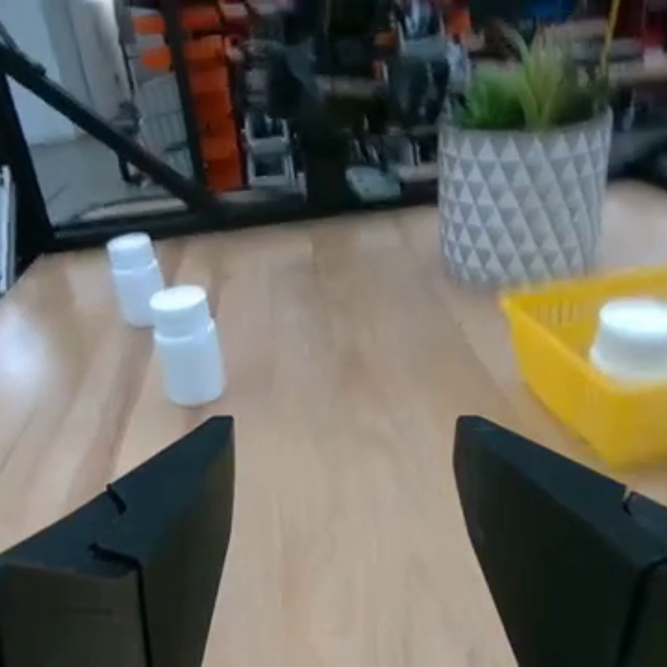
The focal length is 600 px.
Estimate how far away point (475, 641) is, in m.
0.225
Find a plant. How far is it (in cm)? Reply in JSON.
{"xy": [534, 93], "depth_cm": 43.9}
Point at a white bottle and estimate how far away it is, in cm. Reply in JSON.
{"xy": [189, 358], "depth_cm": 37.8}
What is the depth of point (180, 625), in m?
0.072
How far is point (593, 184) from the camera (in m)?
0.459
